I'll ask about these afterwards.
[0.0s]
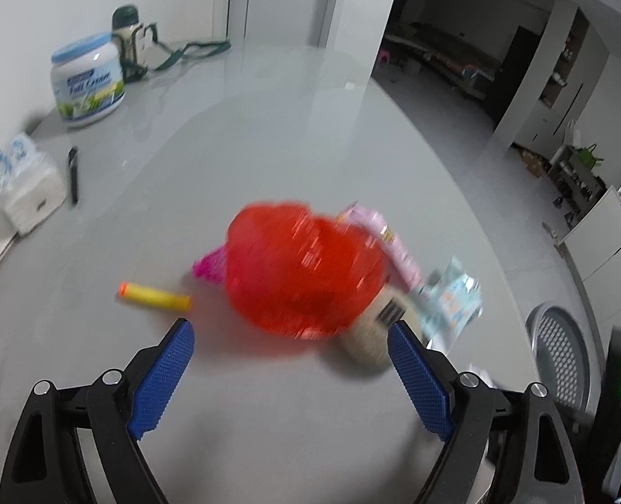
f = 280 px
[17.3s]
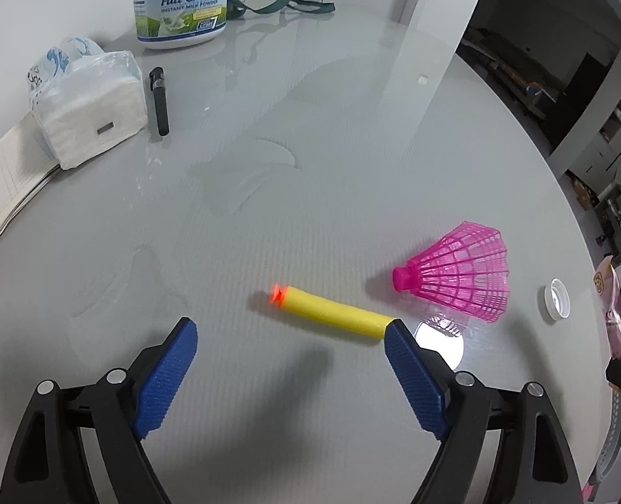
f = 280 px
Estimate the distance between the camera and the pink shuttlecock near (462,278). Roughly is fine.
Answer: 140 millimeters
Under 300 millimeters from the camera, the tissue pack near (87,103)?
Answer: Yes
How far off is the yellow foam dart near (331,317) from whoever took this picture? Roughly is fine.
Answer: 135 millimeters
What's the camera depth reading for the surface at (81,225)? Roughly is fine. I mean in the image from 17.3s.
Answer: 138 millimeters
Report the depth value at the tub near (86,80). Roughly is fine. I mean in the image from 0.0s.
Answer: 269 millimeters
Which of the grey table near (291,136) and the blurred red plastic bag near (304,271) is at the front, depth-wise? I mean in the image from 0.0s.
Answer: The blurred red plastic bag
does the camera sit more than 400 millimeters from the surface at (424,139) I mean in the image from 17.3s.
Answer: No
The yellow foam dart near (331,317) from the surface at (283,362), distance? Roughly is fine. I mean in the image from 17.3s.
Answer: 33 millimeters
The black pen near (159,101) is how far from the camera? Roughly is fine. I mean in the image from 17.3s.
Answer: 195 millimeters
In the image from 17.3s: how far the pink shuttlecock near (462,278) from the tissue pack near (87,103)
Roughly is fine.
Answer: 277 millimeters
